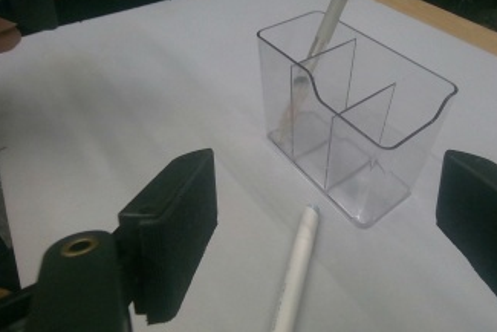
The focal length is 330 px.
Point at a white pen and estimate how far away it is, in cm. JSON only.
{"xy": [305, 237], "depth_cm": 22.5}
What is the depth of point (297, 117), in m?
0.239
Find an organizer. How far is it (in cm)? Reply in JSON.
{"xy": [323, 107], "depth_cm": 20.4}
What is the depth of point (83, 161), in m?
0.284
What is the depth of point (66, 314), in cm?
4.2
